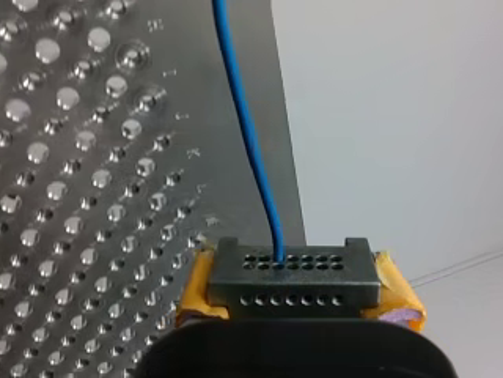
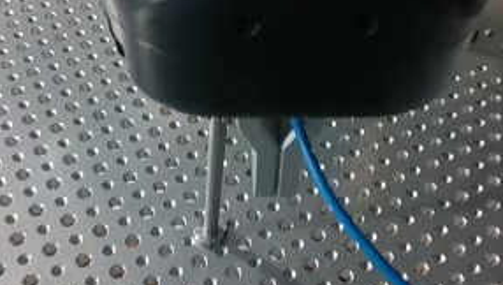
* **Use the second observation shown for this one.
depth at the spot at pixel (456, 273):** 12.1 inches.
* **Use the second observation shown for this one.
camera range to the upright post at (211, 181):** 10.4 inches.
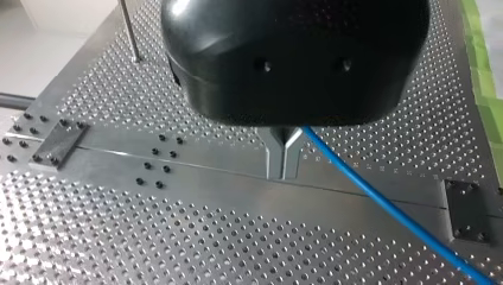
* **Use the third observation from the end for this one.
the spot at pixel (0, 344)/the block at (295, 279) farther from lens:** The spot at pixel (0, 344).
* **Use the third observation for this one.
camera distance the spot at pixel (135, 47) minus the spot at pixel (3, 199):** 7.4 inches.
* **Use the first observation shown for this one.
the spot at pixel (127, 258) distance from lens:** 9.8 inches.
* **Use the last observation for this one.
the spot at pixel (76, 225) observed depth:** 19.4 inches.
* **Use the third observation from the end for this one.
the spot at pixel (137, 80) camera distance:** 8.1 inches.
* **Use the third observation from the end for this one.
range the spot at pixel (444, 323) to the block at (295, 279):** 47.7 inches.
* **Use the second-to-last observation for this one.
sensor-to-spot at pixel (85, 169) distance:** 12.9 inches.
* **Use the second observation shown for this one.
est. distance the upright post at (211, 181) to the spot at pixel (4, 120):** 6.6 inches.
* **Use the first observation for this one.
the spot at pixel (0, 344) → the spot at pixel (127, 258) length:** 3.2 inches.
